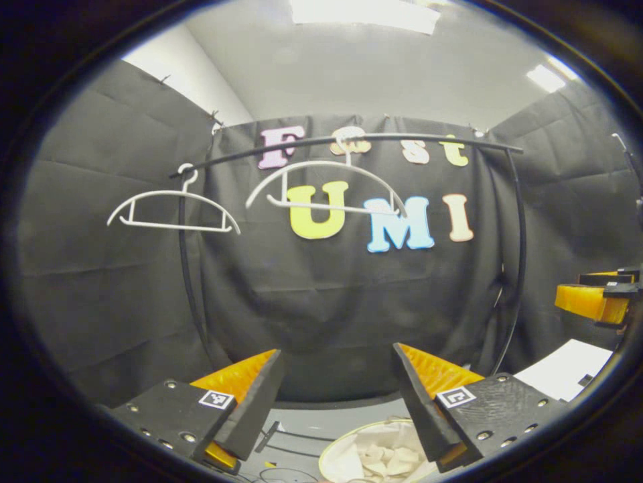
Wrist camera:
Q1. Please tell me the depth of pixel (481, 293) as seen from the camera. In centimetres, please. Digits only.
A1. 93.1

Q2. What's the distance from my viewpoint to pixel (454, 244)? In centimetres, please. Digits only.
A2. 99.5

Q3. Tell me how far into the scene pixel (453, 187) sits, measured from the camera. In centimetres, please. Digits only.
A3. 102.3

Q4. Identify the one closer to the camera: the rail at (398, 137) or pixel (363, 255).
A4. rail at (398, 137)

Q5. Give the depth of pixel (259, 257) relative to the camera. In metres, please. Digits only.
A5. 1.040

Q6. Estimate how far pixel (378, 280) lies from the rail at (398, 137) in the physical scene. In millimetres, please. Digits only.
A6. 774

